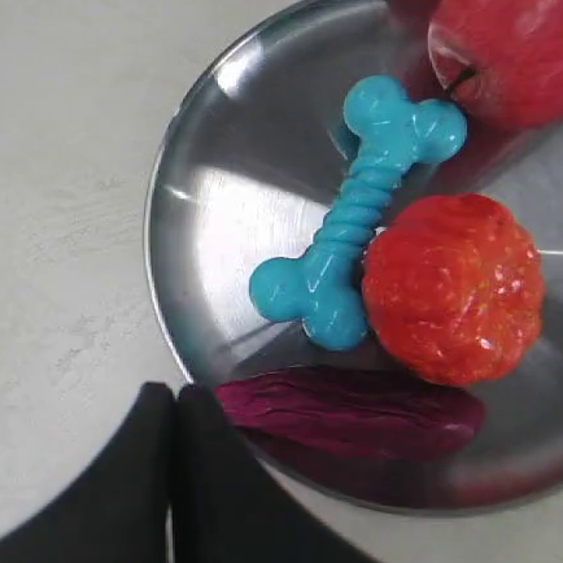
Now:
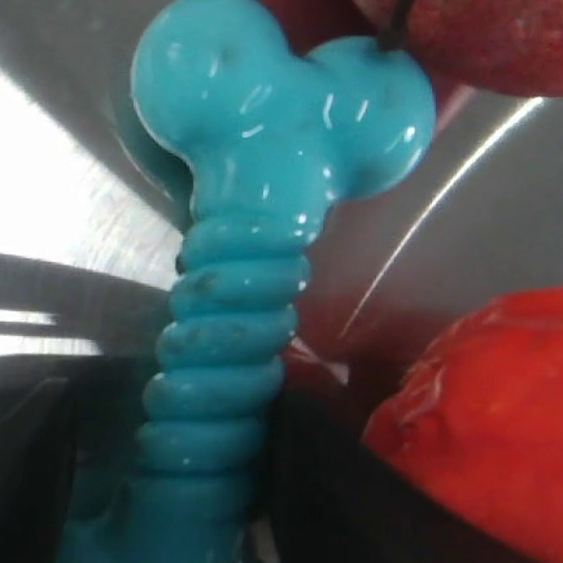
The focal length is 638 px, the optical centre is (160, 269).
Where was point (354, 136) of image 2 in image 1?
[428, 132]
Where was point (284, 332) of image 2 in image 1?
[384, 202]
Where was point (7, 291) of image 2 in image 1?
[277, 175]
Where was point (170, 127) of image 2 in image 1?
[354, 120]
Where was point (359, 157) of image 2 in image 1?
[429, 141]
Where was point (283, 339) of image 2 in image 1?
[383, 201]
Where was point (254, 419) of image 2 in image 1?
[366, 227]
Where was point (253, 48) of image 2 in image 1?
[392, 95]
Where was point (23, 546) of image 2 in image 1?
on the gripper
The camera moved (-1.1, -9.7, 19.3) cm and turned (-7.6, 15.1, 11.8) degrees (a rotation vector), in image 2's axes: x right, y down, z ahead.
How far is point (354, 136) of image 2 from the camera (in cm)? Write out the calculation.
Same point in image 1: (428, 132)
Lens distortion: small
Corrected for the turn = (428, 132) rotated by (7.6, -15.1, -11.8) degrees = (213, 18)
Shift in x = 213 - 354 = -141 px
Pixels from centre = 213 - 160 = 53 px
Depth = (focal length · move right - pixels from centre · move ahead) / shift = (638 · (-1.1) - 53 · 19.3) / (-141) = (-701.8 - 1022.9) / (-141) = -1724.7 / (-141) = 12.2 cm
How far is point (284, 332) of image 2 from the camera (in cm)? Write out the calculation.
Same point in image 1: (384, 202)
Lens distortion: small
Corrected for the turn = (384, 202) rotated by (7.6, -15.1, -11.8) degrees = (185, 94)
Shift in y = 94 - 332 = -238 px
Pixels from centre = 94 - 269 = -175 px
Depth = (focal length · move down - pixels from centre · move ahead) / shift = (638 · (-9.7) - (-175) · 19.3) / (-238) = (-6188.6 - (-3377.5)) / (-238) = -2811.1 / (-238) = 11.8 cm
